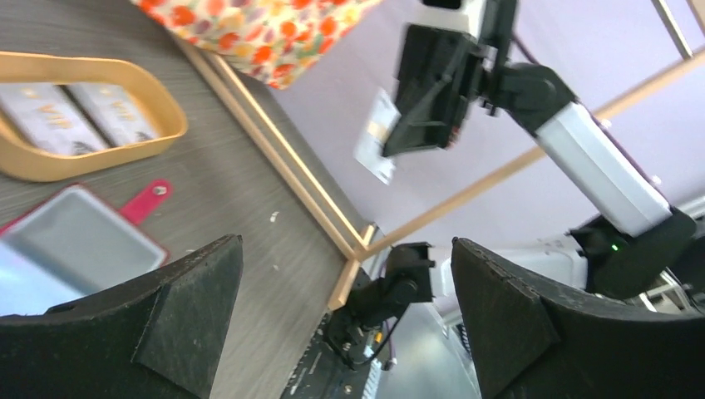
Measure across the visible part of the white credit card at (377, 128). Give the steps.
Real size ≈ 6.5 cm
Endpoints: (374, 174), (380, 90)
Size in the image = √((380 - 374)² + (174 - 90)²) = 84 px
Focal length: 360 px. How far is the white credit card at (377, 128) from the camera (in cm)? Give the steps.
Depth = focal length × real size / size in the image = 360 × 6.5 / 84 = 27.9 cm
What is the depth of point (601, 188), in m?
0.41
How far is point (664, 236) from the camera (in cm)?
40.3
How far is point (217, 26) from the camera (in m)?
0.51
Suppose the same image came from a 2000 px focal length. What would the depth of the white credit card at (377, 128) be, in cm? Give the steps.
Depth = focal length × real size / size in the image = 2000 × 6.5 / 84 = 154.8 cm
